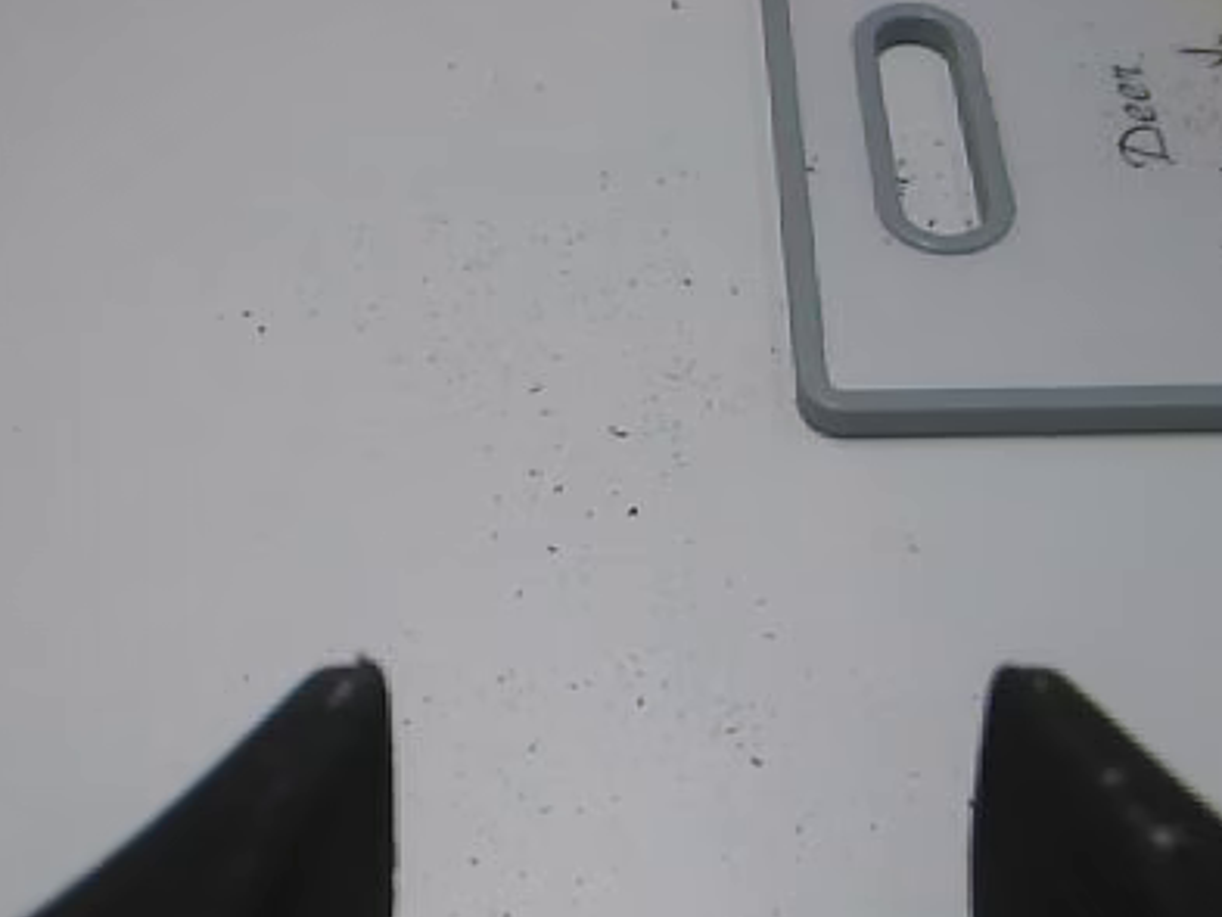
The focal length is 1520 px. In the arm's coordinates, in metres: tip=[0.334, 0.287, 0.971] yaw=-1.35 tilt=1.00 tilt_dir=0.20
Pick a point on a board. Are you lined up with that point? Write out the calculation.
Board: at (1052, 340)
Where the gripper would land if it went straight down: below the picture
Offset right in the picture ≈ 0.113 m
Offset up in the picture ≈ 0.211 m
Picture right, in the arm's axes = (cos(yaw), sin(yaw)) = (cos(-1.35), sin(-1.35)) = (0.219, -0.976)
Picture up, in the arm's axes = (-sin(yaw), cos(yaw)) = (0.976, 0.219)
Move = offset right · picture right + offset up · picture up = 0.113 · (0.219, -0.976) + 0.211 · (0.976, 0.219) = (0.231, -0.064) m
New position = tip + move = (0.334, 0.287) + (0.231, -0.064) = (0.565, 0.223) m
Length of the move = √(0.231² + (-0.064)²) = 0.240 m
Lined up (within 0.02 m)? 0.240 ≥ 0.02, so no
